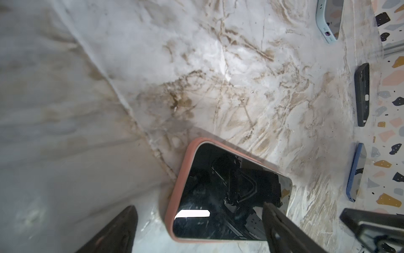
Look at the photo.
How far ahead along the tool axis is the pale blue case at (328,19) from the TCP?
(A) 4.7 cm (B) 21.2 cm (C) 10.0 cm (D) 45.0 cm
(B) 21.2 cm
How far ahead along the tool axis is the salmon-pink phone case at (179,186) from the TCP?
1.5 cm
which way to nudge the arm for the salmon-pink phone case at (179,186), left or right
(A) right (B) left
(B) left
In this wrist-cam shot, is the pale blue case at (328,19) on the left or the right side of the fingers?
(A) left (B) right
(B) right
